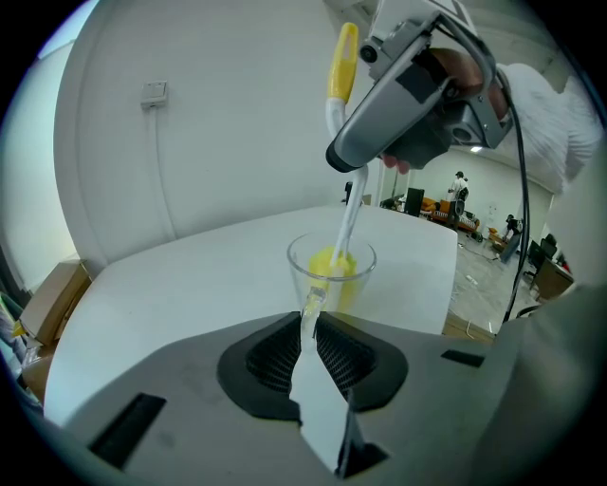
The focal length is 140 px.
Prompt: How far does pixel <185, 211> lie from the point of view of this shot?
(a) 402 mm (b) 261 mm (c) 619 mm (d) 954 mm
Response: a

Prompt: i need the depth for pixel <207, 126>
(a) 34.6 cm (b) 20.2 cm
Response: a

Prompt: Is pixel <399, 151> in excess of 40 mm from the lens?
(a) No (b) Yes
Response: b

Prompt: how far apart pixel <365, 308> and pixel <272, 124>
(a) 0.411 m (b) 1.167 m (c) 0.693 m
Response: c

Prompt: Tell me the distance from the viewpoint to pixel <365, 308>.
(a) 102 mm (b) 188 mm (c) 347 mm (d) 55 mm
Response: b

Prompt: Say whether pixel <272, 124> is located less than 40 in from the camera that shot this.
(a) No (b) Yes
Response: b

